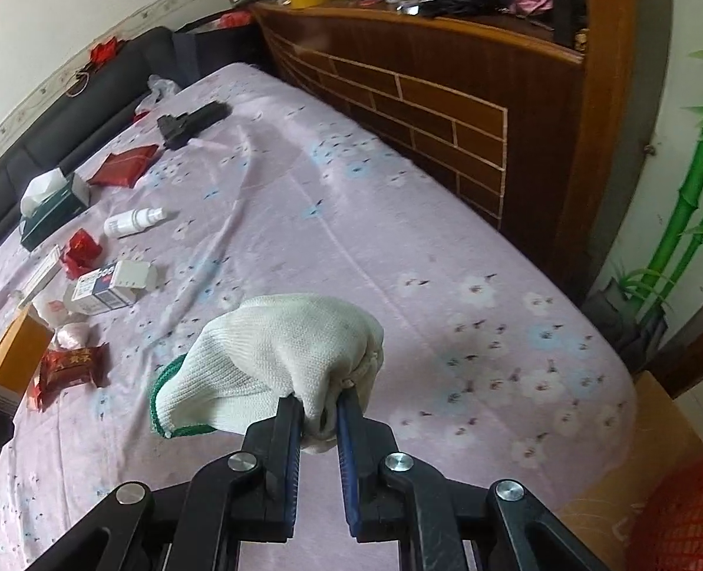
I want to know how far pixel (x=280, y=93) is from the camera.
Maybe 473 mm.

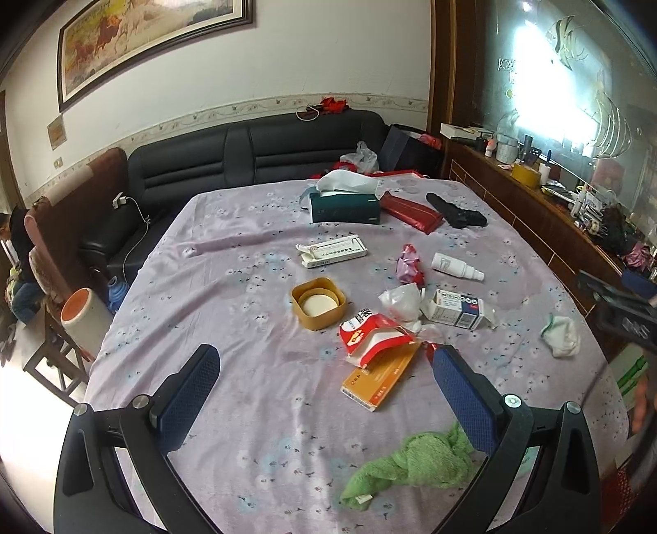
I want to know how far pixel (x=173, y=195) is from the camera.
Maybe 1328 mm.

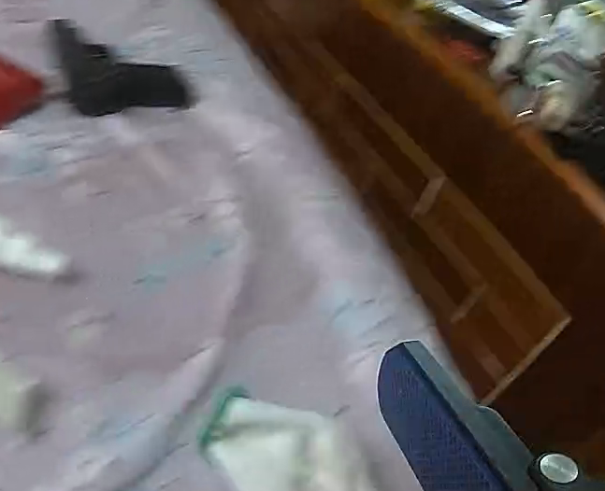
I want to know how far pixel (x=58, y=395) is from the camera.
Maybe 279 mm.

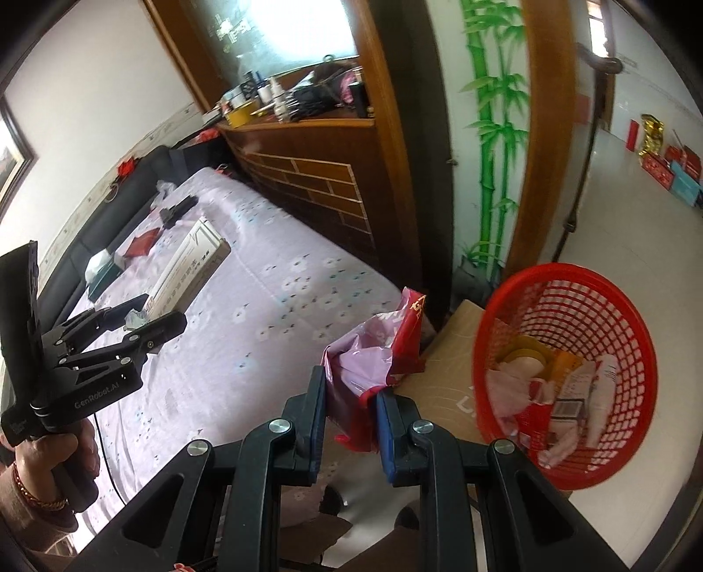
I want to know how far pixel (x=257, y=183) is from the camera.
Maybe 1028 mm.

